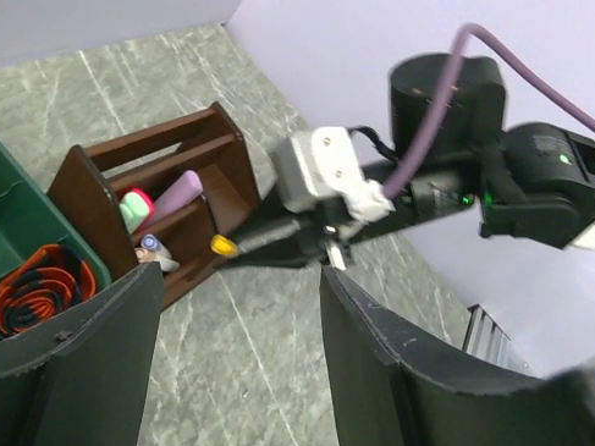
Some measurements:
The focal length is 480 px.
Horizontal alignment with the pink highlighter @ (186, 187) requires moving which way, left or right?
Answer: left
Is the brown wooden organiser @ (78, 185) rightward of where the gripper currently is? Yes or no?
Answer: No.
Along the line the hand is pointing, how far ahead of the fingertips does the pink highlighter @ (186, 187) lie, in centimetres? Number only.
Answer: 21.5
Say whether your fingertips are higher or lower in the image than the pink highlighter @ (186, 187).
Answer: Lower.
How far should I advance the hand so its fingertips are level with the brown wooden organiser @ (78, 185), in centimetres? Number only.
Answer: 17.9
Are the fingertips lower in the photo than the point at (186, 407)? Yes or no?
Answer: No.
